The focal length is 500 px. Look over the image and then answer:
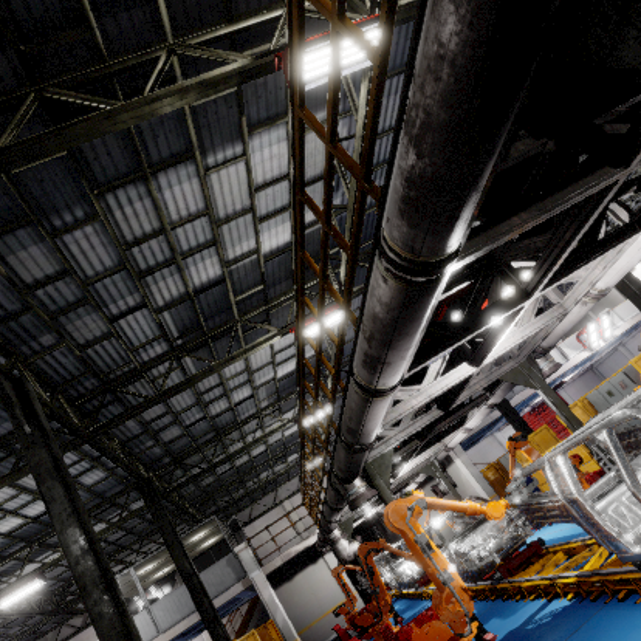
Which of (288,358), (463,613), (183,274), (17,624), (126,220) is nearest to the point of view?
(463,613)

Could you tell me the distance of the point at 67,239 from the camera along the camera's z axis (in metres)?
8.85

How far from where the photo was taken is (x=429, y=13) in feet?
6.69

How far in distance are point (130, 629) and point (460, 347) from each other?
21.7 ft

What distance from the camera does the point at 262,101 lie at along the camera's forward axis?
9042 millimetres

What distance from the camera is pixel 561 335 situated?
9075mm

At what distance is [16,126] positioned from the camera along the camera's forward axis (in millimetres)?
6421

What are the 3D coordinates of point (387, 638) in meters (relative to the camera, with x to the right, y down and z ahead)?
(1.43, 6.75, 9.94)

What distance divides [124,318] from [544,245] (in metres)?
9.02

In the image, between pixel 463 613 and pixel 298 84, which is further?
pixel 463 613

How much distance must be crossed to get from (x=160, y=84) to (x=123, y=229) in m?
2.81

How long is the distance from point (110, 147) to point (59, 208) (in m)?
1.34

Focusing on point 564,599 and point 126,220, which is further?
point 126,220

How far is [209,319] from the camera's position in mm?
13269

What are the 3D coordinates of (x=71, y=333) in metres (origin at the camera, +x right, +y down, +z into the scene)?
(-5.33, 0.32, 10.69)

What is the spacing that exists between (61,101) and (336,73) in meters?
4.79

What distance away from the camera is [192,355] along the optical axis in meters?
13.2

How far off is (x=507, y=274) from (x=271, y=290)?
8.51m

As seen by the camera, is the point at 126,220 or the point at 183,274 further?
the point at 183,274

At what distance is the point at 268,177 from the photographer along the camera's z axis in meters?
10.5

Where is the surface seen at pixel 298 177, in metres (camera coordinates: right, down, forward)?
(-0.23, -1.45, 5.23)

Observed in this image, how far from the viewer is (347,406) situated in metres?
5.65

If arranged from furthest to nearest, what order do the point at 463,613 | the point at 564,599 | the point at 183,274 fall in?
1. the point at 183,274
2. the point at 564,599
3. the point at 463,613
